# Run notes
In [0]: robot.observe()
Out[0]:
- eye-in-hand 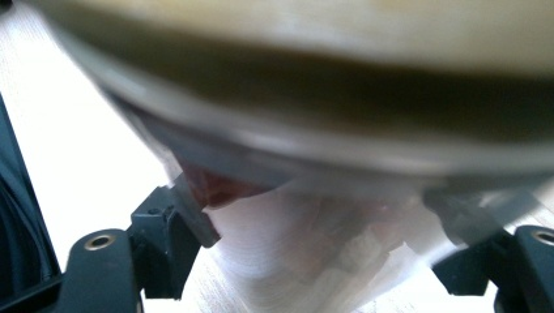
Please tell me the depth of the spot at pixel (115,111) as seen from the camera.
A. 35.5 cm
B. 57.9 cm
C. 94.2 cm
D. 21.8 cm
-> D
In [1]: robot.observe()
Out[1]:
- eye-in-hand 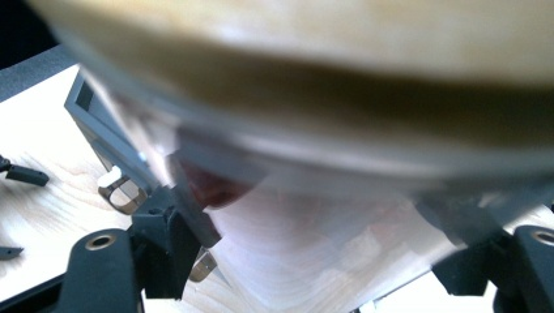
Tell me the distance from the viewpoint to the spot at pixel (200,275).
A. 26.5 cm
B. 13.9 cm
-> A
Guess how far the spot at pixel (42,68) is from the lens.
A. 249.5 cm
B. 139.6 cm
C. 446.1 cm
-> B
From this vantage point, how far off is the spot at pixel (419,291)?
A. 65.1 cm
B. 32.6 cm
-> B
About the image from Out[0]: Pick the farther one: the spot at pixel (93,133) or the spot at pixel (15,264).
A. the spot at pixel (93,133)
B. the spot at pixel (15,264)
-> A
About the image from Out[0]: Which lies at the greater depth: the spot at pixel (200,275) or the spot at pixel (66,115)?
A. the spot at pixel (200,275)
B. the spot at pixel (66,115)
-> B
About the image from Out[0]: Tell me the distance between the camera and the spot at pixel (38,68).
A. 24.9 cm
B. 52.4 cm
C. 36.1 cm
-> A
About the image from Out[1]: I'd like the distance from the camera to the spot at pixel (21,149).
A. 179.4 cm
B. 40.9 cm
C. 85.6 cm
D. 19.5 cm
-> B
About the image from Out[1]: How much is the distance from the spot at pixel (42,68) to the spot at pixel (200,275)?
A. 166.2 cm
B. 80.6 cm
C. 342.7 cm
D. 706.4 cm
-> A
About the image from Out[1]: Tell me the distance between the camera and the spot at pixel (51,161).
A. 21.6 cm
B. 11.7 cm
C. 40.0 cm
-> C
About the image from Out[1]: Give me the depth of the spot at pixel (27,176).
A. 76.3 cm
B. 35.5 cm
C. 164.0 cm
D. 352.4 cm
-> B
